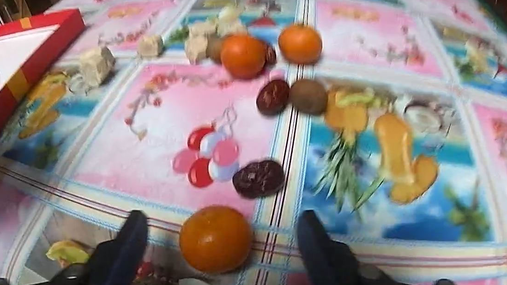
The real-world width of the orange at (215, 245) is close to 3.1 centimeters.
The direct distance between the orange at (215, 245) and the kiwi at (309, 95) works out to 11.0 centimeters.
